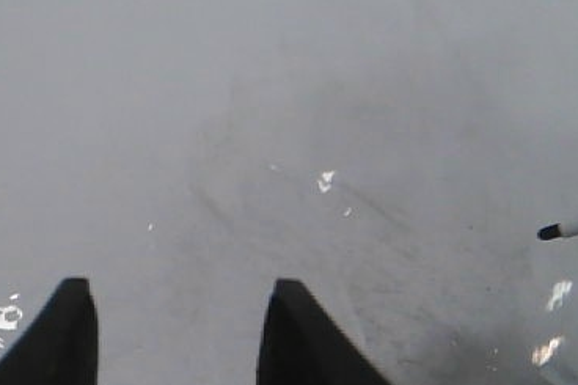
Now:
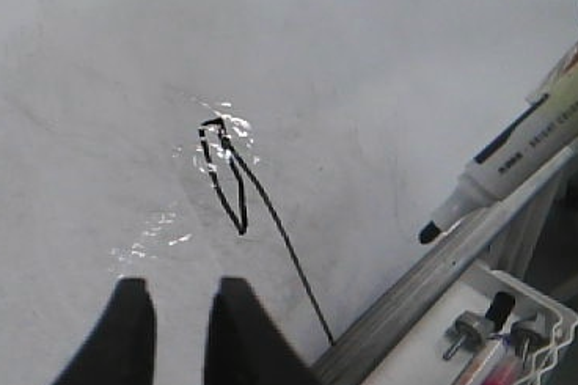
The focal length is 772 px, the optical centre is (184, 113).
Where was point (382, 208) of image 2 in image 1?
[548, 338]
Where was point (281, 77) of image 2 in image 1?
[456, 187]
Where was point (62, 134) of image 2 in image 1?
[239, 230]
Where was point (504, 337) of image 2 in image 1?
out of view
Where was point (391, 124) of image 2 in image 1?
[564, 247]
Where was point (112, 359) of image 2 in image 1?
on the gripper
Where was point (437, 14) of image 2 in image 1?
out of view
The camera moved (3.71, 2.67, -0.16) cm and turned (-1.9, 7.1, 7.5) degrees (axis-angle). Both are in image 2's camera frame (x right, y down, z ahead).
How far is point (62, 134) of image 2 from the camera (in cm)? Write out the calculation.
Same point in image 1: (239, 230)
Lens distortion: small
Without the rotation = (239, 230) rotated by (1.9, -7.1, -7.5) degrees = (156, 202)
Shift in x = 156 − 62 = 94 px
Pixels from centre = 156 − 184 = -28 px
Depth = (focal length × move right − pixels from centre × move ahead) / shift = (772 × 3.71 − (-28) × (-0.16)) / 94 = (2864.12 − 4.48) / 94 = 2859.64 / 94 = 30.4 cm
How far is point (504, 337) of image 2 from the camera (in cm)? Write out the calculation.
Same point in image 1: out of view, so can't triangulate
Depth ≈ 59.9 cm
